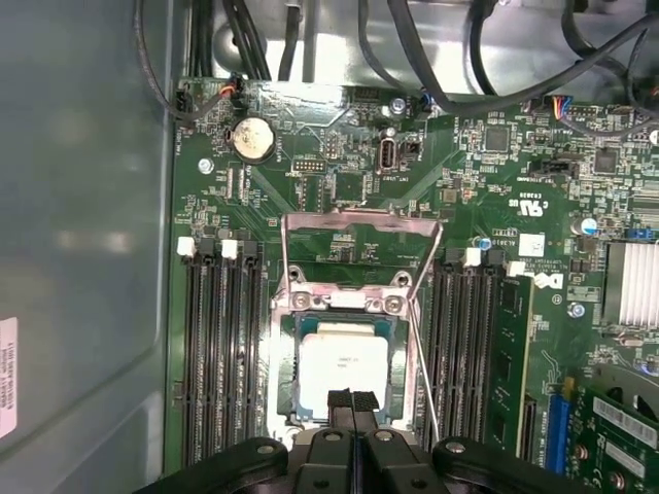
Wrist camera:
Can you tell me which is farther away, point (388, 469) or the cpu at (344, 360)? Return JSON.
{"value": "cpu at (344, 360)"}
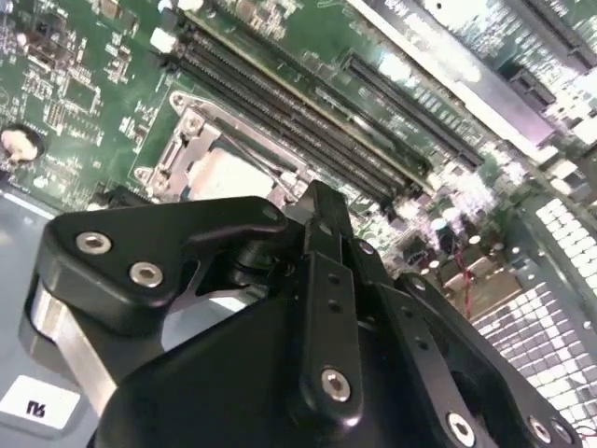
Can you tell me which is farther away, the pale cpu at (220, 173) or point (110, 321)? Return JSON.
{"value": "pale cpu at (220, 173)"}
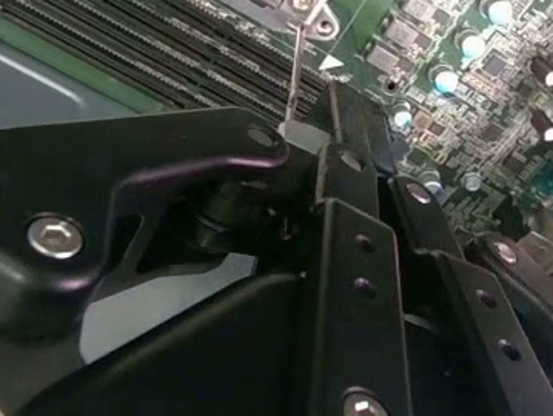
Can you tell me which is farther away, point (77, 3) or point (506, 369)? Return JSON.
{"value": "point (77, 3)"}
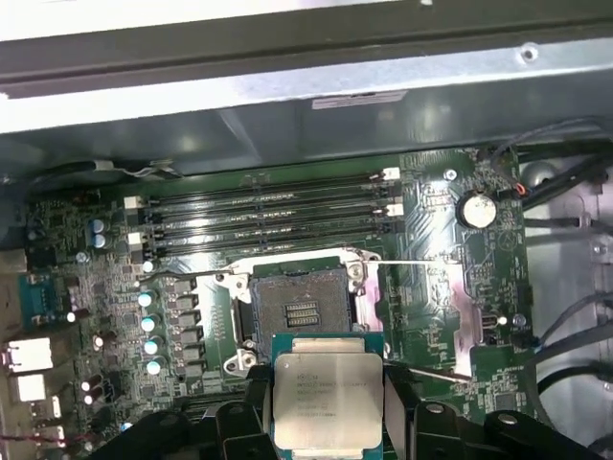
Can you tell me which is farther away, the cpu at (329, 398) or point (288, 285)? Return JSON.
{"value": "point (288, 285)"}
